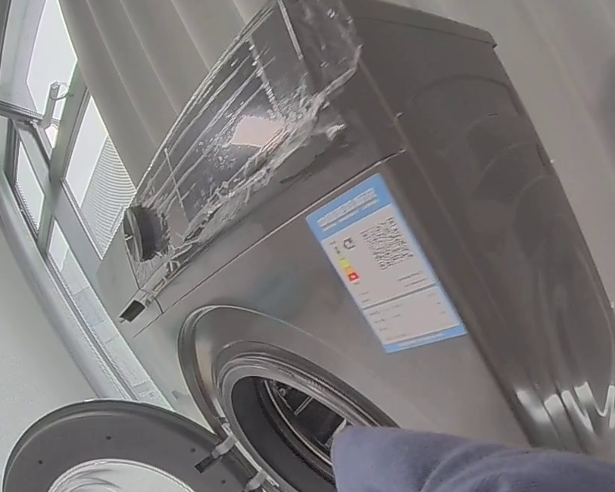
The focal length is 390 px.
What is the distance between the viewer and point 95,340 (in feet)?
11.125

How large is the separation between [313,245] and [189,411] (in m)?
0.499

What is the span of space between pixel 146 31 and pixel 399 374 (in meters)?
1.274

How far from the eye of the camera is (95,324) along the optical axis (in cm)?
326.1

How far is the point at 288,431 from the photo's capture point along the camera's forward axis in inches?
23.40

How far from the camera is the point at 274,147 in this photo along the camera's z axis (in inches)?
9.50

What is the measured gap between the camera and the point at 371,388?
307 mm

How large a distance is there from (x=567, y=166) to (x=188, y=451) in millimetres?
783

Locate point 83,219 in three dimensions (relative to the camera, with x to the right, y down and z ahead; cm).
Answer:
(-161.9, -20.2, 278.0)

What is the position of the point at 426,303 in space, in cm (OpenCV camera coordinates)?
(7.1, 3.4, 22.7)

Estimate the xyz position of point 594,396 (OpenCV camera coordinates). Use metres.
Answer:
(0.279, 0.151, 0.302)

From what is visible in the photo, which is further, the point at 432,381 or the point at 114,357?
the point at 114,357

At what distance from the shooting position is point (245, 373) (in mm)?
432

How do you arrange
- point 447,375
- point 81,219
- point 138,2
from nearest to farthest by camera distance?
1. point 447,375
2. point 138,2
3. point 81,219

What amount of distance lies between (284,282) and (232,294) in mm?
78

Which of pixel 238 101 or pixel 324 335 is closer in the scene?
pixel 238 101

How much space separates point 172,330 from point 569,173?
68.2cm

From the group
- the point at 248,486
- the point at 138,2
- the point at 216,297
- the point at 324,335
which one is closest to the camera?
the point at 324,335

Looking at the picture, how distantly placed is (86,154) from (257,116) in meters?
2.576

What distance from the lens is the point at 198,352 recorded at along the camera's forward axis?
0.503 meters

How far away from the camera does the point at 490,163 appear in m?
0.306

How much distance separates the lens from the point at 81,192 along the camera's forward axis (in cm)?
264.6

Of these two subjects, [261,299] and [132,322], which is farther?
[132,322]
